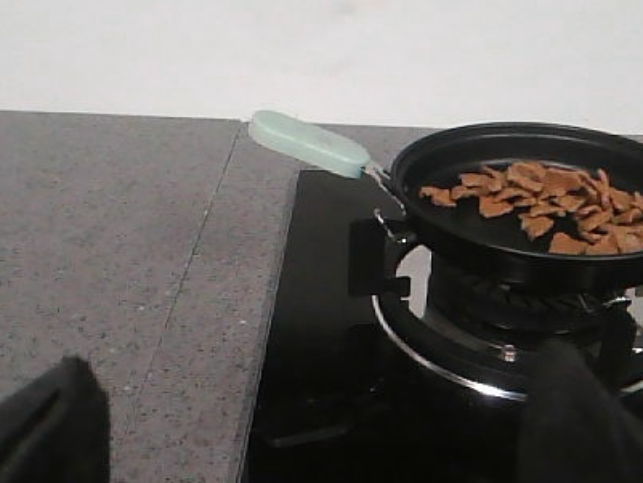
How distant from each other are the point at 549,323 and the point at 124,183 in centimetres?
34.1

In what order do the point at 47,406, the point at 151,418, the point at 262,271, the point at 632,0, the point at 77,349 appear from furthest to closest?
the point at 632,0 > the point at 262,271 > the point at 77,349 > the point at 151,418 > the point at 47,406

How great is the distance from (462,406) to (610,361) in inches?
3.03

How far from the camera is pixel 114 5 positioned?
0.659m

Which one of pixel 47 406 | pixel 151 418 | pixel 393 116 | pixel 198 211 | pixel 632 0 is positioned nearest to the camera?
pixel 47 406

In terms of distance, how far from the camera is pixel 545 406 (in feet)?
0.363

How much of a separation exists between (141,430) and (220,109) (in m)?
0.383

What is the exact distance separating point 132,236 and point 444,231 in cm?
24.9

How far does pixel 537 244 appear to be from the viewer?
0.403 m

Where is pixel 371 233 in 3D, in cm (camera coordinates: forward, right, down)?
(42.5, 2.7, -0.4)

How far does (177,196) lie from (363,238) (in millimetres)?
206

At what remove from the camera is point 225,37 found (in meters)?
0.669

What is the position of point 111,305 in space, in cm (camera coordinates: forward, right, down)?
(46.9, -12.5, 3.8)

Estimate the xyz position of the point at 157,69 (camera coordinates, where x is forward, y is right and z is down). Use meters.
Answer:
(0.687, -0.142, -0.149)

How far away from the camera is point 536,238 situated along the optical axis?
16.03 inches

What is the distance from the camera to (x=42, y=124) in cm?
69.1

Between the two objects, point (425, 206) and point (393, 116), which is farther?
point (393, 116)

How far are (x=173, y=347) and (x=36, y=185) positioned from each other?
229mm

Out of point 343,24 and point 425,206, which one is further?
point 343,24

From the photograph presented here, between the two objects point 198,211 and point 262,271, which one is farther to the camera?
point 198,211

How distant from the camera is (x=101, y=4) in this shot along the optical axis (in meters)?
0.658

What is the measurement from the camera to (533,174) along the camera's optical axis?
457 mm

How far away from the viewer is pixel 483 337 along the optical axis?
42.0cm
